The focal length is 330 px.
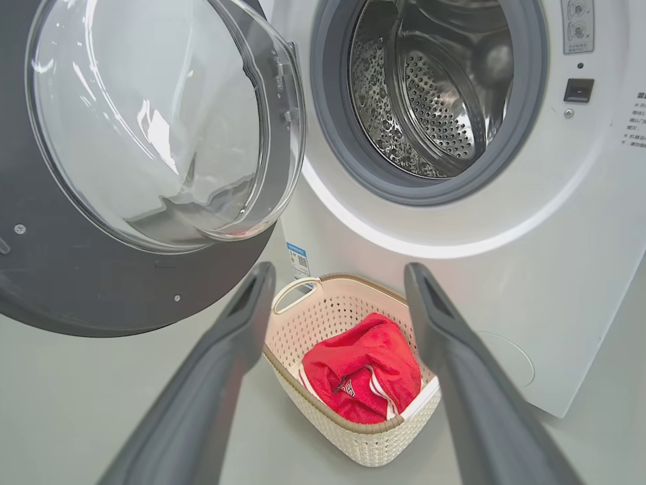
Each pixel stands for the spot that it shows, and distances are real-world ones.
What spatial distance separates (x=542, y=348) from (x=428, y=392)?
186 mm

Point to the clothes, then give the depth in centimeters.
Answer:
(361, 377), 48.4 centimeters

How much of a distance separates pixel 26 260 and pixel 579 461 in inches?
26.89

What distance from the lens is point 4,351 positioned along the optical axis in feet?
2.549

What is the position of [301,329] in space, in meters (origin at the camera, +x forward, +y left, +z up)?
(0.611, 0.043, -0.163)

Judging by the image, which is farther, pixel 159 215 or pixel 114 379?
pixel 114 379

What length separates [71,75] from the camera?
0.258 metres

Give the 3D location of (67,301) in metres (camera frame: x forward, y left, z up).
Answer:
(0.293, 0.230, -0.053)

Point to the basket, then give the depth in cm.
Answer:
(367, 438), 38.7 cm

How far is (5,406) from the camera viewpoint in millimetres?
626

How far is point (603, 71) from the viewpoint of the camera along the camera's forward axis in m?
0.300

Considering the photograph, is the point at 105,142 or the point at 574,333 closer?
the point at 105,142

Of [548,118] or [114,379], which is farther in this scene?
[114,379]

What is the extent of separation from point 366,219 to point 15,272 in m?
0.439

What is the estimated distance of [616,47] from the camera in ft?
0.936

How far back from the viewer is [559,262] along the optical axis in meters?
0.384

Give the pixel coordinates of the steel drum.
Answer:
(435,87)

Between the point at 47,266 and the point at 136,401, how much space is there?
1.476ft

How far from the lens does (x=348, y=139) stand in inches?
21.10

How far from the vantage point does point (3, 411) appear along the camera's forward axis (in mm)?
616
